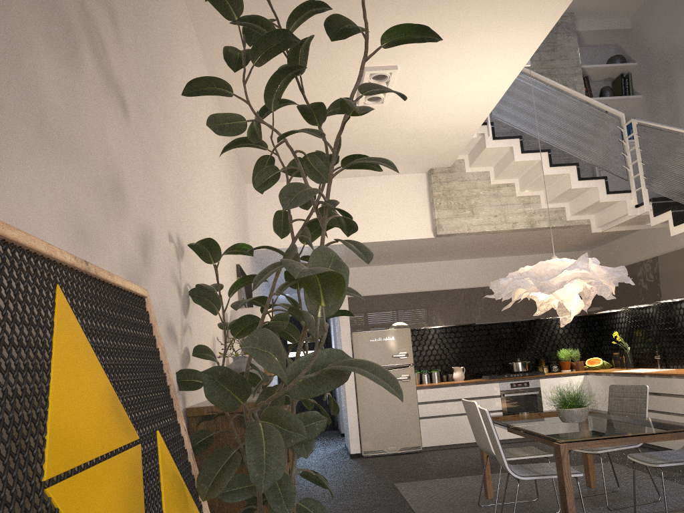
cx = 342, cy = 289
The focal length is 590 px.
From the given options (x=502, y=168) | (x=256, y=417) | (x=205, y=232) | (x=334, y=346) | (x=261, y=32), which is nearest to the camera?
(x=256, y=417)

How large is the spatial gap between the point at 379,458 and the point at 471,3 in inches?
227

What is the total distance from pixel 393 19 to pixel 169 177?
210cm

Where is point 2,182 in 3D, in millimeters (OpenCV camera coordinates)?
(-661, -208, 1151)

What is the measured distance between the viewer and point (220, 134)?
2.00m

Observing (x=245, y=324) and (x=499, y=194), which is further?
(x=499, y=194)

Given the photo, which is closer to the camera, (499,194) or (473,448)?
(499,194)

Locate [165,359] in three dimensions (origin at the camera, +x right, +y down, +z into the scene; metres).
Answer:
(-0.56, 0.22, 1.87)

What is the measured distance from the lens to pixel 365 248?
1783 millimetres

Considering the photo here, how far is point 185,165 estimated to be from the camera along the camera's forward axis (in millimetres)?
3163

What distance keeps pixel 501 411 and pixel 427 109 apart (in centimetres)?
467

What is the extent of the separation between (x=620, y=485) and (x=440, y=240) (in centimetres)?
343

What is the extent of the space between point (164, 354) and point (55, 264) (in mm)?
710

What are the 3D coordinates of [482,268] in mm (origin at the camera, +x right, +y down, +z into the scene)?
(2180, -323, 9169)

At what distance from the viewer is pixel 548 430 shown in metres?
4.18

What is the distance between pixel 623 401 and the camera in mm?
5068

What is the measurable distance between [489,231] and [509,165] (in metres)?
0.85

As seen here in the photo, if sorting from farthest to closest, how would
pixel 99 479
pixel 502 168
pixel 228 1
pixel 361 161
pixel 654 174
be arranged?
pixel 502 168, pixel 654 174, pixel 228 1, pixel 361 161, pixel 99 479

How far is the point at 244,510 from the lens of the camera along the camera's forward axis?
2.26 metres

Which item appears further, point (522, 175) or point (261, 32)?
point (522, 175)

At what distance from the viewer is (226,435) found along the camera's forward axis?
268 cm

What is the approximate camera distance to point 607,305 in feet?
26.9

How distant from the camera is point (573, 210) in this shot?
708cm
